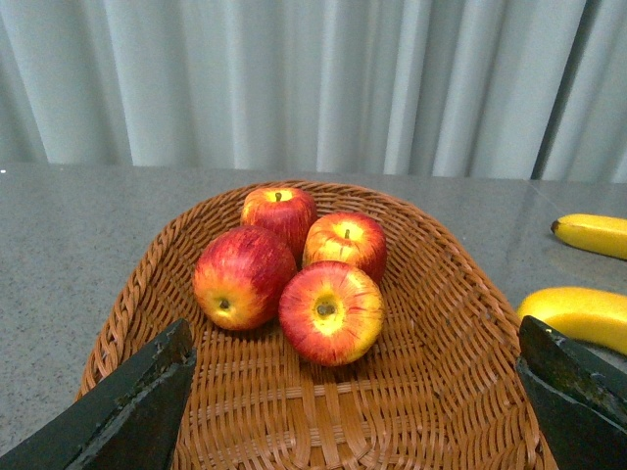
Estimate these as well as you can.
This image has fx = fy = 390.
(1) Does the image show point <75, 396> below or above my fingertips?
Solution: below
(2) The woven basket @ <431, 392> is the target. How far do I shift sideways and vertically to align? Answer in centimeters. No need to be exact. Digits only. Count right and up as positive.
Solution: [+7, -14]
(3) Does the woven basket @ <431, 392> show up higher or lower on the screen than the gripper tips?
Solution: lower
